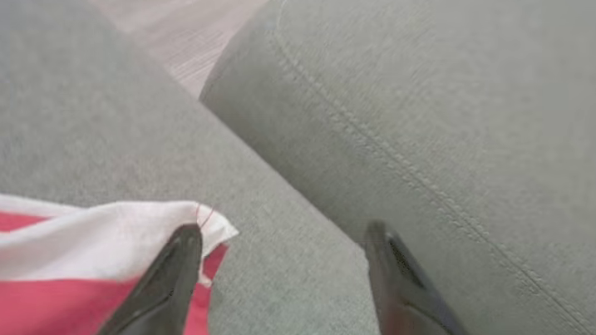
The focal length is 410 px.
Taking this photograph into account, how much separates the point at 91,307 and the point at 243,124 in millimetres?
218

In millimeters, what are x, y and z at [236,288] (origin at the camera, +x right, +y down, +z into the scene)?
(-26, 51, 168)

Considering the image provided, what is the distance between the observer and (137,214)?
14.1 cm

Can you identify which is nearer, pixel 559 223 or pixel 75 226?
pixel 75 226

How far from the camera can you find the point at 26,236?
4.97 inches

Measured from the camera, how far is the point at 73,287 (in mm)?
126

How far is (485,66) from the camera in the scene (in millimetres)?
329

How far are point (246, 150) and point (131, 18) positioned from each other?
62.9 cm

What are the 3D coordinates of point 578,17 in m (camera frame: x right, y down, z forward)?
(0.264, -0.141, 0.406)

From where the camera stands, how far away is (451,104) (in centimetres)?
30.5

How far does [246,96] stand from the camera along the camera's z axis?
1.058 ft

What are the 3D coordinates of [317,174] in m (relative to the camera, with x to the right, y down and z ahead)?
(0.014, 0.005, 0.309)

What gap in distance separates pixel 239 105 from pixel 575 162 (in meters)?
0.252

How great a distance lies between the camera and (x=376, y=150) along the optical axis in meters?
0.294

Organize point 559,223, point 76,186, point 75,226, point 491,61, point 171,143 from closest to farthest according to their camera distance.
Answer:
1. point 75,226
2. point 76,186
3. point 171,143
4. point 559,223
5. point 491,61

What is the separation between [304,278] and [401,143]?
0.144 meters

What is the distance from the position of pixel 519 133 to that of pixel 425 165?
7.8 cm

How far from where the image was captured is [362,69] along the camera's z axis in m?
0.306

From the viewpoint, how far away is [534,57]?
35.0cm

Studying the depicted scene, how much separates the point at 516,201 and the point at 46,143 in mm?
283

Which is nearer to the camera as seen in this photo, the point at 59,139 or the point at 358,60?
the point at 59,139

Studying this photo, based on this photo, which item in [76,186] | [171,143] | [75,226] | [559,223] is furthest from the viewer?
[559,223]

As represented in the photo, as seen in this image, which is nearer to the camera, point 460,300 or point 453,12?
point 460,300
